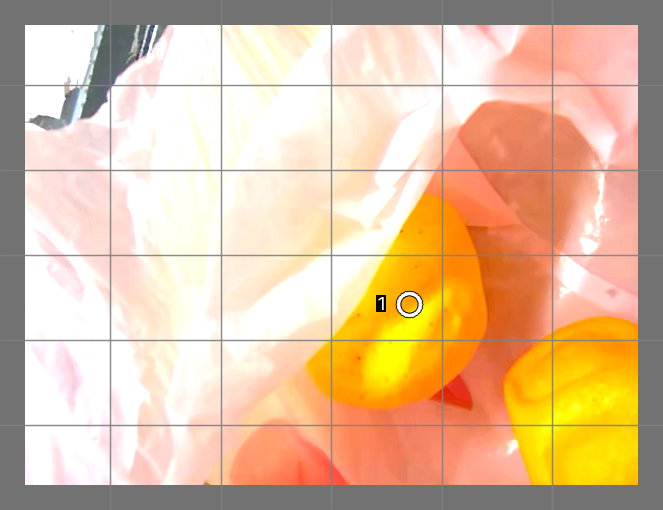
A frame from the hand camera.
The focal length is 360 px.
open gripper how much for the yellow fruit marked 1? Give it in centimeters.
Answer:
around 3.9 cm
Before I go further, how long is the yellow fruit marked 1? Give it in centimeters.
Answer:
around 6.1 cm
